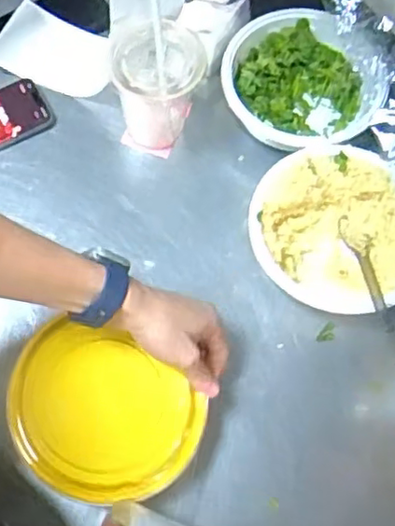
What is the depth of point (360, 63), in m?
0.67
